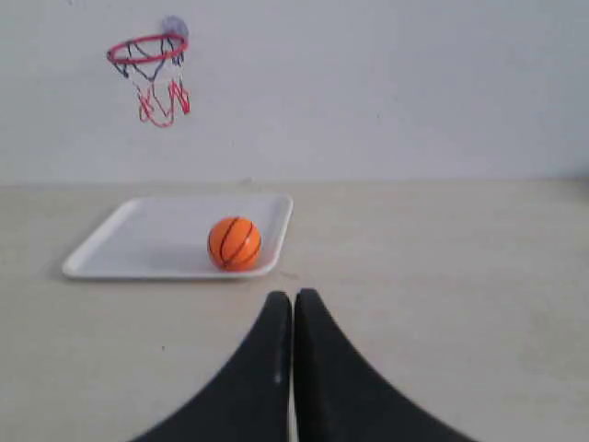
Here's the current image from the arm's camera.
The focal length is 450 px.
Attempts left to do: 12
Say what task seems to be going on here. Seemingly putting a ball through a hoop.
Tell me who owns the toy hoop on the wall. Can't tell from the photo.
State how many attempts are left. There are 12 attempts left.
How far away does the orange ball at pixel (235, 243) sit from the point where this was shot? The orange ball at pixel (235, 243) sits about 48.2 cm away.
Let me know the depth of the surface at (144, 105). I'd estimate 69.5 cm.
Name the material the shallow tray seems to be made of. Probably plastic.
